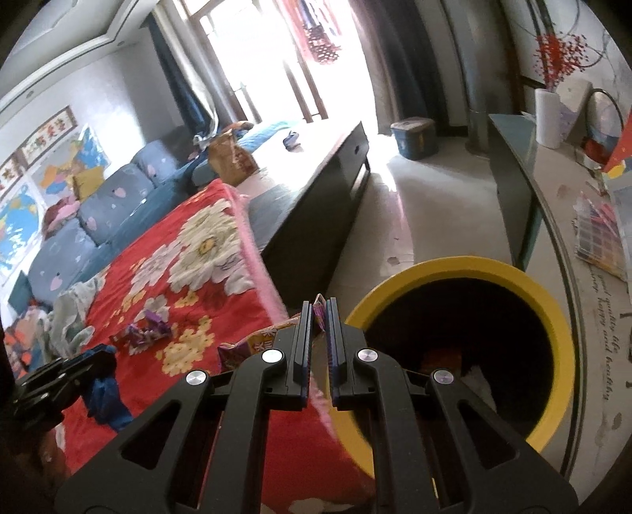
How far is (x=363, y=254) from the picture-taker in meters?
1.080

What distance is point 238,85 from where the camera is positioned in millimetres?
2195

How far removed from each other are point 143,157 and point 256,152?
1921 millimetres

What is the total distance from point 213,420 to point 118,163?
11.023 ft

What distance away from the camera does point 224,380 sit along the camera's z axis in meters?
0.073

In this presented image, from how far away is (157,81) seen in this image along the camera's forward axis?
220.2cm

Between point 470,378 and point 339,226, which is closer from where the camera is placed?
point 470,378

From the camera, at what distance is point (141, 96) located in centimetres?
216.3

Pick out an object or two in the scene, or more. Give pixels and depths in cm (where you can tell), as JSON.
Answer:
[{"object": "blue sofa", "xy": [103, 213]}, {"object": "dark low cabinet", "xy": [316, 206], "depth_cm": 85.1}, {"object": "small blue bin", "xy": [415, 138], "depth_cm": 142.1}]

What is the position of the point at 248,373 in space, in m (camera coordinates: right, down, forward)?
(-0.022, 0.039, 0.069)

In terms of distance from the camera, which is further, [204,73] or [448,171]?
[204,73]

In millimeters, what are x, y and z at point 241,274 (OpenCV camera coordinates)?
(-91, 27, 291)

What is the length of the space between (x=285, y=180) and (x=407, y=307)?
0.725 meters

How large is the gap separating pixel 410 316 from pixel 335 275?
757 mm

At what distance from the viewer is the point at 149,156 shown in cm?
226.4

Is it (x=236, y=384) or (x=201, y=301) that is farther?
(x=201, y=301)

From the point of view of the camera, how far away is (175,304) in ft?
1.024

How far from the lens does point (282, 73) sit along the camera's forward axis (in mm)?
1990
